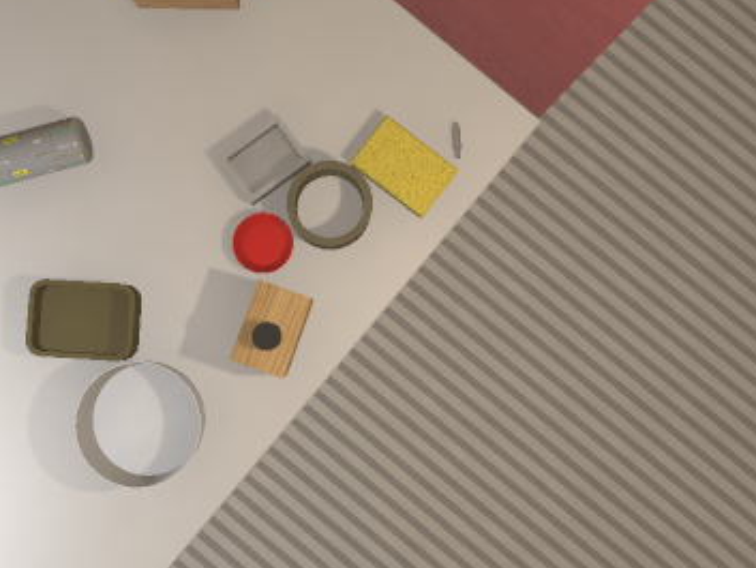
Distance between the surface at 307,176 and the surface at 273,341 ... 18.9 cm
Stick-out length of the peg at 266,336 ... 2.0 cm
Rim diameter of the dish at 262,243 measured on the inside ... 6.7 cm
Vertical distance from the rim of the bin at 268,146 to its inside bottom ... 1.6 cm
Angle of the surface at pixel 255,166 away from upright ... 90 deg
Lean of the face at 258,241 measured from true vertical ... 89 deg
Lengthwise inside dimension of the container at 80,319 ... 10.5 cm
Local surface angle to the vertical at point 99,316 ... 90 deg
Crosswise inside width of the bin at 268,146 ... 5.0 cm
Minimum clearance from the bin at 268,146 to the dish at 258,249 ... 1.2 cm
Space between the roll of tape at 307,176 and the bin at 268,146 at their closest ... 0.8 cm
